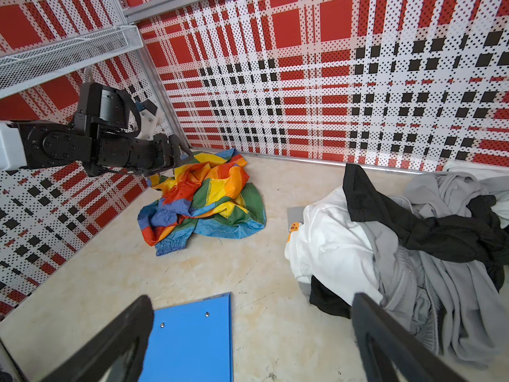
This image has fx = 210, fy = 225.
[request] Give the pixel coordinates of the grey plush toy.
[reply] No grey plush toy visible.
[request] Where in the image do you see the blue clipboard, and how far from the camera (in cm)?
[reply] 190,341, 37.6 cm
